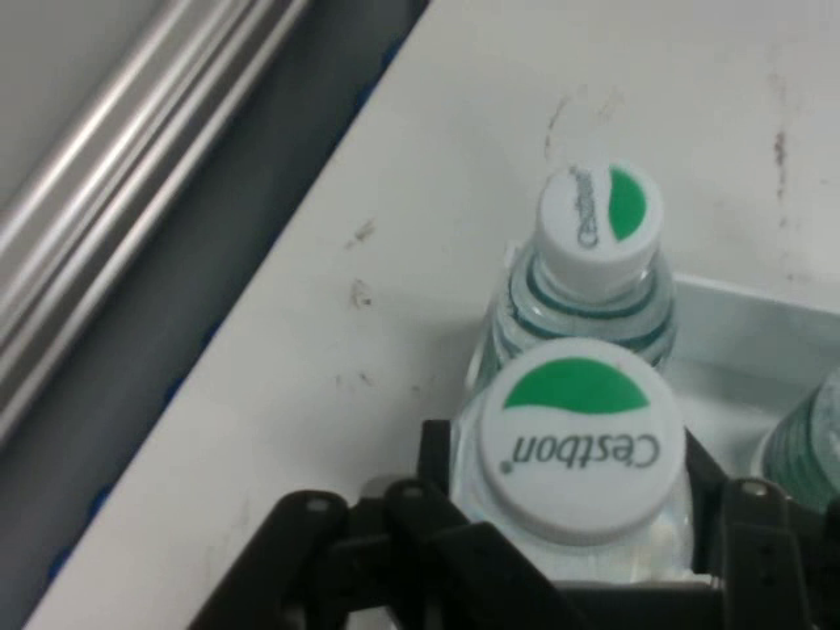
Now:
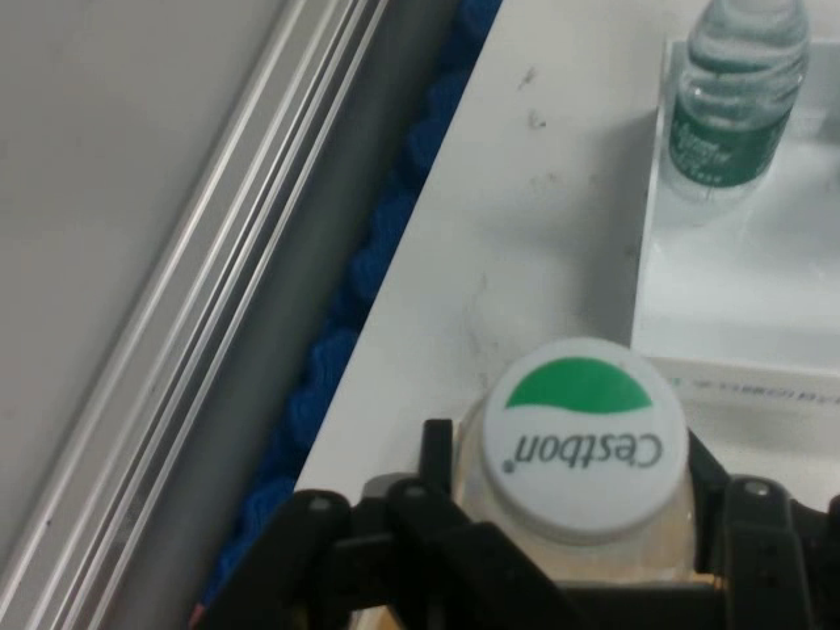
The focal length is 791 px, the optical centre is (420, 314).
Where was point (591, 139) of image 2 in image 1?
[423, 334]
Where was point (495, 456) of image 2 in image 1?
moved
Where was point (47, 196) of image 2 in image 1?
out of view
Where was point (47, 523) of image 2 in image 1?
out of view
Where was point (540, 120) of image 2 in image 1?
[364, 295]
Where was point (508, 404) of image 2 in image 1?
moved
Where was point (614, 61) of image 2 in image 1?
[474, 230]
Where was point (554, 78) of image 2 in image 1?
[395, 239]
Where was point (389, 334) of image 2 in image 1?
[98, 571]
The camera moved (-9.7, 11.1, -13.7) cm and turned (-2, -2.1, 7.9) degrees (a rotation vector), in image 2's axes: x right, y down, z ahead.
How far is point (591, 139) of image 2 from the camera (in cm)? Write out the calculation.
In image 1: (423, 334)
Lens distortion: small
Corrected for the turn = (423, 334) rotated by (2, 2.1, -7.9) degrees = (453, 304)
Shift in y = 304 - 139 = 165 px
Pixels from centre = 304 - 314 = -10 px
Depth = (focal length * move down - pixels from centre * move ahead) / shift = (791 * 11.1 - (-10) * (-13.7)) / 165 = (8780.1 - 137) / 165 = 8643.1 / 165 = 52.4 cm
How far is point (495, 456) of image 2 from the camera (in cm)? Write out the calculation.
In image 1: it moved, so can't triangulate
Depth: about 14.7 cm
